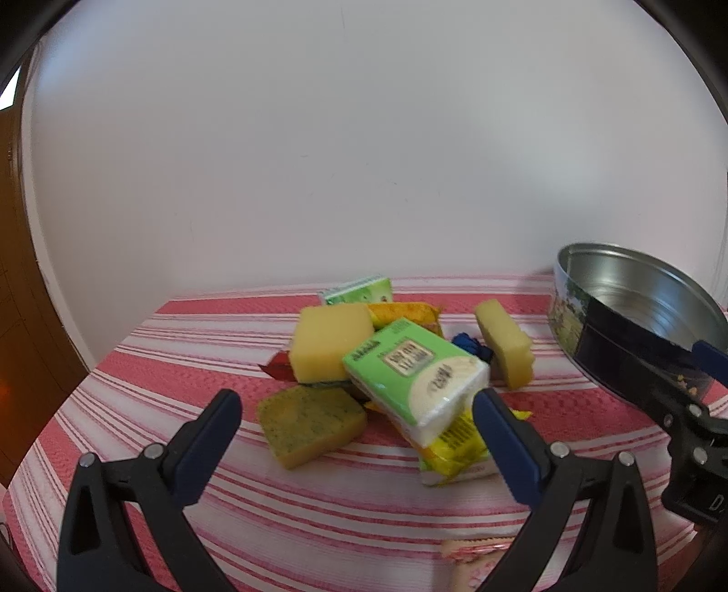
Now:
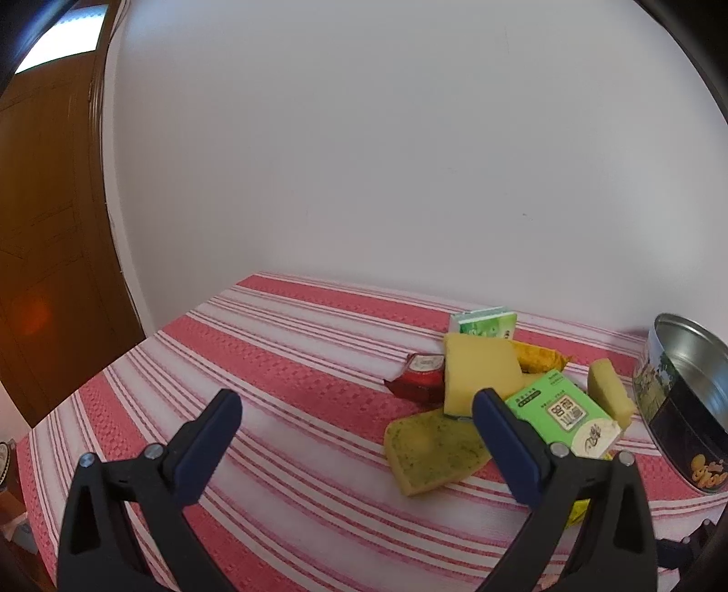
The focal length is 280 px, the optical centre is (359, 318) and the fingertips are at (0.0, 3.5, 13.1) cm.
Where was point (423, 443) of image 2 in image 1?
[287, 415]
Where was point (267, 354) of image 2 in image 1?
[176, 367]
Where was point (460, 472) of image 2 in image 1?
[324, 438]
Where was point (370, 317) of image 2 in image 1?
[262, 314]
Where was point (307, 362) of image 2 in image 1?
[206, 366]
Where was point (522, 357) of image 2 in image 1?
[385, 315]
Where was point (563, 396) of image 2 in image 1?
[405, 341]
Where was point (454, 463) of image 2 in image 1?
[317, 429]
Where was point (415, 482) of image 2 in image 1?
[279, 451]
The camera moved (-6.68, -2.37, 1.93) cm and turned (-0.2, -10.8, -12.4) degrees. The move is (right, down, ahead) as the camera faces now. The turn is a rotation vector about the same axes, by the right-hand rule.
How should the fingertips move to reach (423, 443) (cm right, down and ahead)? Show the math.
Match in image 1: (287, 415)
Lens distortion: too large to triangulate
Depth ~ 16.7 cm
Right of the camera ~ 4.2 cm
Down from the camera ~ 8.2 cm
From the fingertips = (right, down, depth) - fingertips = (4.2, 8.2, 16.7) - (0.0, 3.5, 13.1) = (4.2, 4.7, 3.6) cm
Would closing now pinch that exact spot? no
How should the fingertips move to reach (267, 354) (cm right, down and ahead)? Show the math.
Match in image 1: (176, 367)
Lens distortion: too large to triangulate
Depth ~ 28.4 cm
Right of the camera ~ -9.7 cm
Down from the camera ~ 3.8 cm
From the fingertips = (right, down, depth) - fingertips = (-9.7, 3.8, 28.4) - (0.0, 3.5, 13.1) = (-9.7, 0.3, 15.3) cm
Would closing now pinch that exact spot? no
